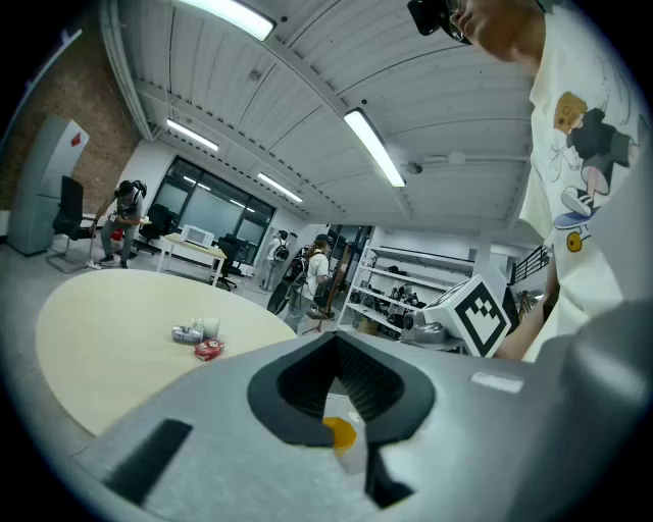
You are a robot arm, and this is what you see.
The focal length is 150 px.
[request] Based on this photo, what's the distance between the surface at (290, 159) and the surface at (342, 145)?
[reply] 1.20 meters
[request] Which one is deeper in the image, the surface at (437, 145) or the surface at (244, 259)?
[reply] the surface at (244, 259)
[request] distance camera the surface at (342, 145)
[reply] 1.96 meters
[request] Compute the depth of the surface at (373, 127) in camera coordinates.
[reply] 1.19 meters
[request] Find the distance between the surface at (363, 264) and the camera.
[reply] 2.95 meters
